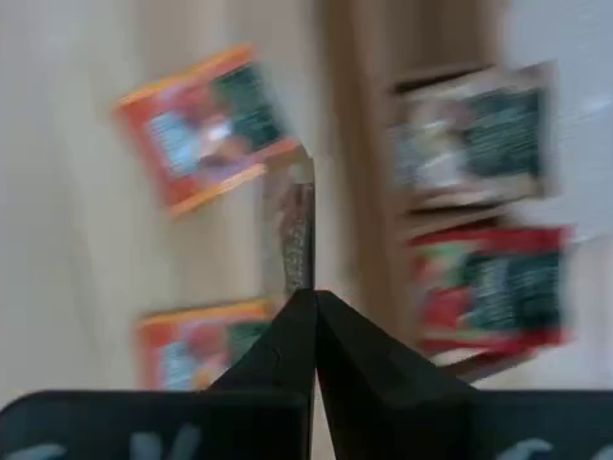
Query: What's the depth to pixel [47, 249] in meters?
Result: 0.194 meters.
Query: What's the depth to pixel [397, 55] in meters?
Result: 0.247 meters.
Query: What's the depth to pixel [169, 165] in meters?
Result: 0.206 meters.
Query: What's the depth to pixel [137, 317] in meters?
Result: 0.214 meters.
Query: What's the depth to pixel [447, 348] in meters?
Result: 0.213 meters.
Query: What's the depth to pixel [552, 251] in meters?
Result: 0.207 meters.
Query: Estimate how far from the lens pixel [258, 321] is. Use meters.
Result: 0.235 meters.
